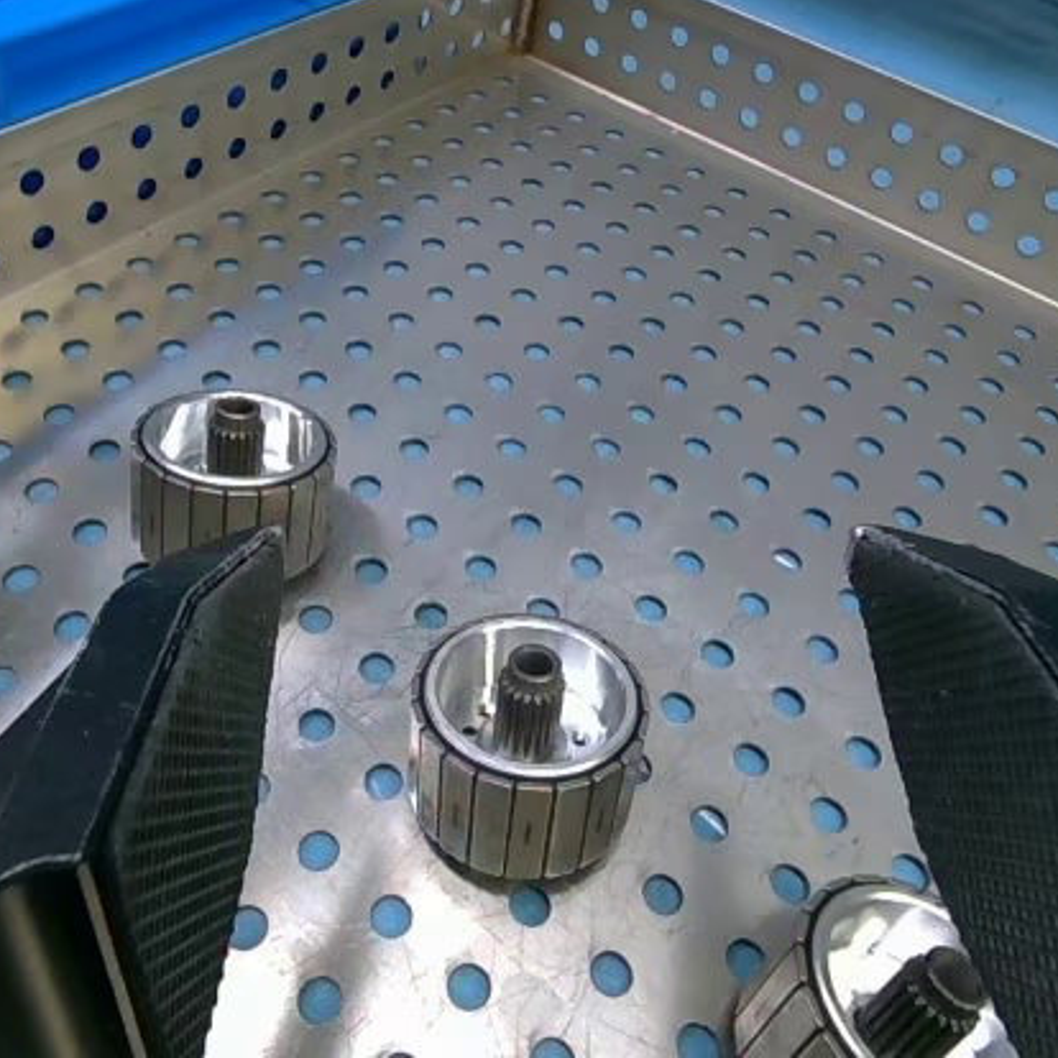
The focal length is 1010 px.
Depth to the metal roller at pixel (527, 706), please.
I'd say 14.8 cm.
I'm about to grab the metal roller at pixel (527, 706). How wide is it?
3.3 cm wide.
